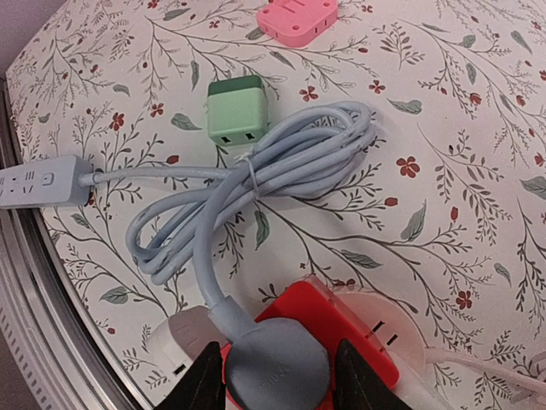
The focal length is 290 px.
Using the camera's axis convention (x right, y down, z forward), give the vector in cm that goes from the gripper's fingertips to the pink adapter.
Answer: [1.5, -20.5, 11.9]
